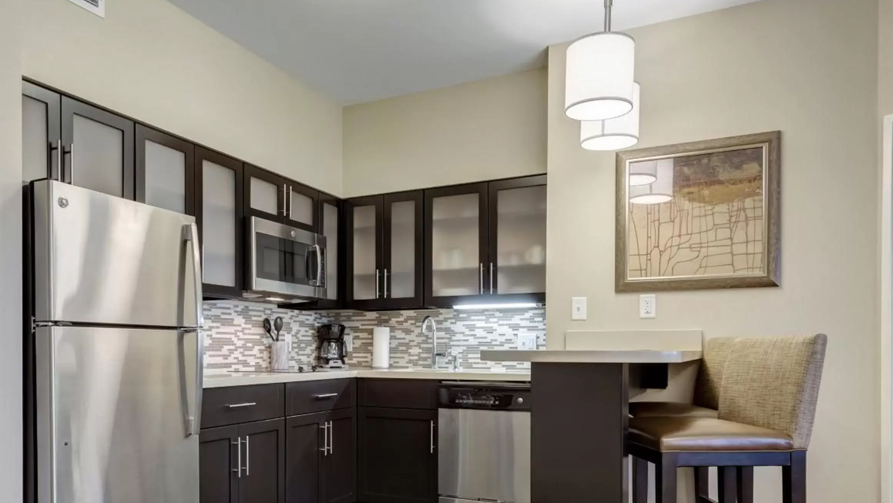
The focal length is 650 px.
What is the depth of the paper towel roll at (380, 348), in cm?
434.4
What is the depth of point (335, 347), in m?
4.508
